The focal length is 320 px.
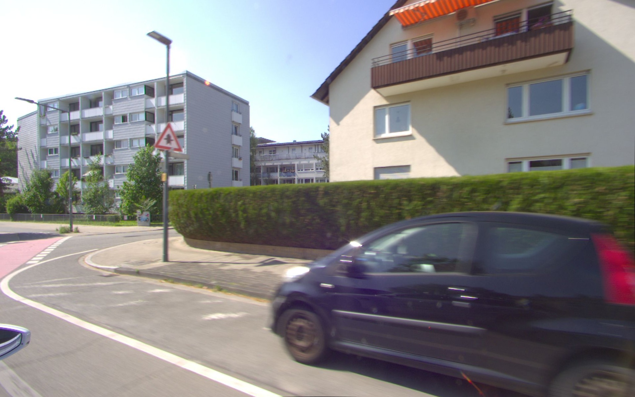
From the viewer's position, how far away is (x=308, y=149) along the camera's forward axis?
2654 inches

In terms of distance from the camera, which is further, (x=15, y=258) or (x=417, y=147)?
(x=417, y=147)

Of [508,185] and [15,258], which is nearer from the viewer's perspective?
[508,185]

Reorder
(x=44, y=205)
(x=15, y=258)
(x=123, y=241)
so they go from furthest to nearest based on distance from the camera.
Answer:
(x=44, y=205) → (x=123, y=241) → (x=15, y=258)

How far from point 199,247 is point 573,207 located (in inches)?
401

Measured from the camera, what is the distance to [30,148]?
154ft

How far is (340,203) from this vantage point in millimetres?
7702

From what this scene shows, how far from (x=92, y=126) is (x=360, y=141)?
38393 mm

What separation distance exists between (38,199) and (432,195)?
40.1 meters

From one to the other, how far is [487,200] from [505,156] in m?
7.82

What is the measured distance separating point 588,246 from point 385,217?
494 centimetres

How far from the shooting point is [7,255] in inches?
399

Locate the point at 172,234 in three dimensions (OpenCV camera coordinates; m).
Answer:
(-7.86, 1.55, 17.56)

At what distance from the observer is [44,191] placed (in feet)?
109

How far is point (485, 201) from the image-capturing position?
6.11 metres

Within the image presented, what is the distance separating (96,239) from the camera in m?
14.7

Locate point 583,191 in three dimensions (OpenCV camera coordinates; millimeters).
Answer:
(4368, -205, 5347)

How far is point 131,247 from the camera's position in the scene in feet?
40.0

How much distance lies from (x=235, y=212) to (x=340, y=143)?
8296 mm

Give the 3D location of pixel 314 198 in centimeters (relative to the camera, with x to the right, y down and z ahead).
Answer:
(-8, -14, 805)

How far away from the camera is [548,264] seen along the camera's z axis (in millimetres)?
3357

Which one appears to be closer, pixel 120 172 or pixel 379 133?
pixel 379 133

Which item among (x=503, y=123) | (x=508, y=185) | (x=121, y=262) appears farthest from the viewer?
(x=503, y=123)
